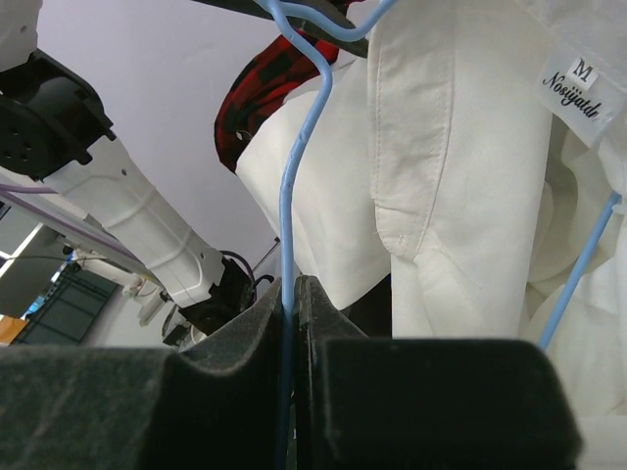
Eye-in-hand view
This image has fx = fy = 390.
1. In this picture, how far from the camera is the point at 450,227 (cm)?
17.1 centimetres
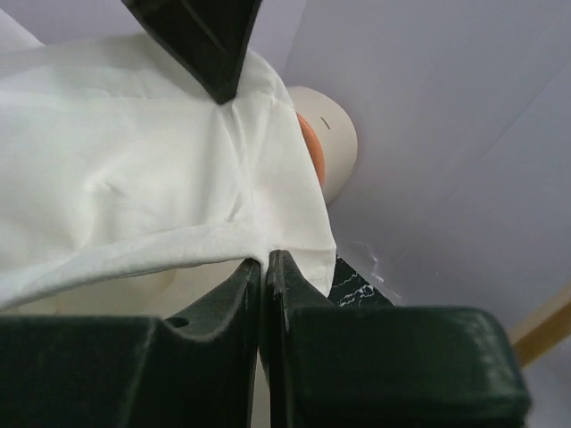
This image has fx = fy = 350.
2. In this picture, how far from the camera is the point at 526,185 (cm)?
49.5 centimetres
